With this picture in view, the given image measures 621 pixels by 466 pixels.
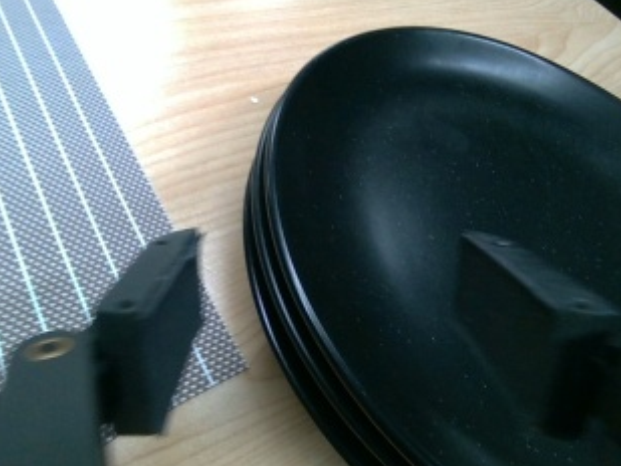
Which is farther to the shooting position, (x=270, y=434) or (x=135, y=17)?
(x=135, y=17)

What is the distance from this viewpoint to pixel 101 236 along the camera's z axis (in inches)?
6.02

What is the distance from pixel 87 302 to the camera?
5.48 inches

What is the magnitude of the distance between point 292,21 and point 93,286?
200 mm

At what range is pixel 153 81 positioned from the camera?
203mm

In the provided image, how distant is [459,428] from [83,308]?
119 millimetres

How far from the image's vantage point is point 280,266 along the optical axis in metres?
0.121

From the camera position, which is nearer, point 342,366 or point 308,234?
point 342,366

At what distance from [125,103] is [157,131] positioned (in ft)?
0.068

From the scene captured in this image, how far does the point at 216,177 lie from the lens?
18.3 centimetres

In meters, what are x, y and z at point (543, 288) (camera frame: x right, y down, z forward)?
(0.041, 0.010, 0.078)

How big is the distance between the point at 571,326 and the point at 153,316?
0.066 meters

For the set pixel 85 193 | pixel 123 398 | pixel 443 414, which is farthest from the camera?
pixel 85 193

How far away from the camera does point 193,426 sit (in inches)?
5.12

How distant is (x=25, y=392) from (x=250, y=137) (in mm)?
162

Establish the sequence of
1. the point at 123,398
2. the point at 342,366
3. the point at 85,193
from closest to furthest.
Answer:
1. the point at 123,398
2. the point at 342,366
3. the point at 85,193

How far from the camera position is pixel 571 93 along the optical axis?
0.218 m

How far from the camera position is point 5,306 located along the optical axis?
0.429 feet

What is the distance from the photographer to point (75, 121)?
17.6cm

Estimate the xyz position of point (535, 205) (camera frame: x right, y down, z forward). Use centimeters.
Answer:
(10.0, -1.2, 19.9)

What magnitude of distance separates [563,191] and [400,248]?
9.6cm

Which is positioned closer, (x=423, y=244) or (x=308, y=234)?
(x=308, y=234)

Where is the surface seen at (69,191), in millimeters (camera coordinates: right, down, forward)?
(-90, -15, 158)
